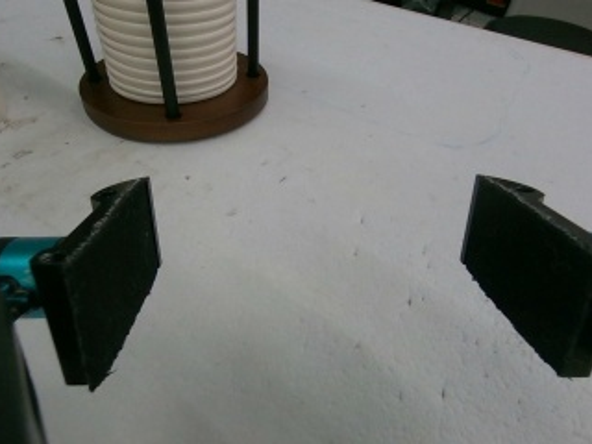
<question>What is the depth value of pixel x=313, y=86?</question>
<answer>Roughly 260 millimeters</answer>
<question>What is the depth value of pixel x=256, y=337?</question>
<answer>Roughly 132 millimeters</answer>
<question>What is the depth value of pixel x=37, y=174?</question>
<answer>Roughly 180 millimeters</answer>
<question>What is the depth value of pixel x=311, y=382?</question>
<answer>Roughly 124 millimeters</answer>
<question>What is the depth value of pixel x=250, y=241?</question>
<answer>Roughly 162 millimeters</answer>
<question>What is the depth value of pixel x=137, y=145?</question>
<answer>Roughly 201 millimeters</answer>
